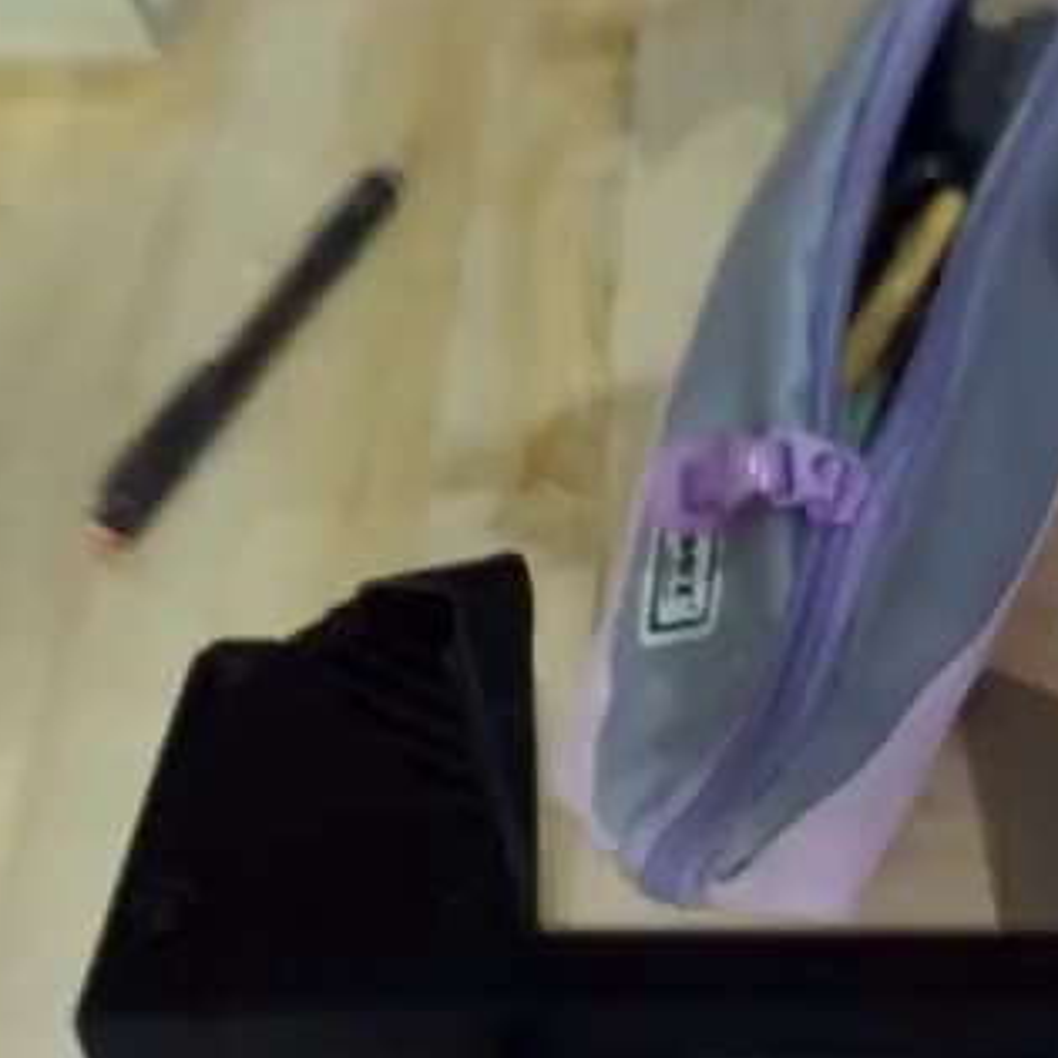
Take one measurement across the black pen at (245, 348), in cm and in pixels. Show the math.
Real size: about 13.2 cm
Edges: (98, 535), (387, 168)
Apparent size = sqrt((387 - 98)^2 + (535 - 168)^2) = 467 px
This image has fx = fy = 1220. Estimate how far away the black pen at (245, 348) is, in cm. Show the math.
Distance from the camera = focal length * real size / apparent size = 1220 * 13.2 / 467 = 34.5 cm
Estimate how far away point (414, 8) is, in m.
0.392
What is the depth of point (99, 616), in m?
0.313
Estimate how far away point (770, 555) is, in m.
0.207
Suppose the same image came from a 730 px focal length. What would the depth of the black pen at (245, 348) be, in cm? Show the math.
Distance from the camera = focal length * real size / apparent size = 730 * 13.2 / 467 = 20.6 cm
